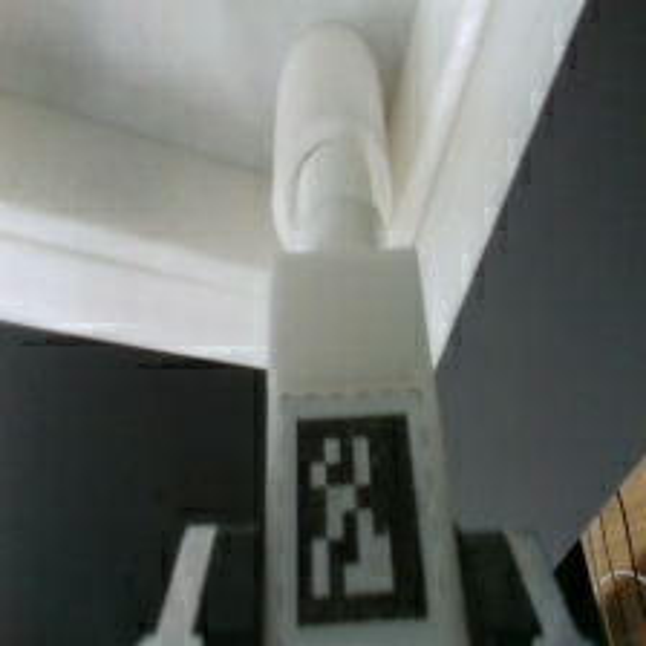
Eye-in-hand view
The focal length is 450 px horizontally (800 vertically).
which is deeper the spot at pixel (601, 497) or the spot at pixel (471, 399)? the spot at pixel (601, 497)
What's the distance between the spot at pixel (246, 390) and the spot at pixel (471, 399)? 11.0 cm
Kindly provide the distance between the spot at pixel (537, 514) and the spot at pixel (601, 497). 3.8 cm
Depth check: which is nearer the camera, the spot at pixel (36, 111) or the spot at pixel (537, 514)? the spot at pixel (36, 111)
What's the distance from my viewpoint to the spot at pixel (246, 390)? 21.2 cm
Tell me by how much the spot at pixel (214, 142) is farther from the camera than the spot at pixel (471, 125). 2.7 cm
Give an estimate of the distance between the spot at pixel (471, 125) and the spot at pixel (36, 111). 12.7 cm
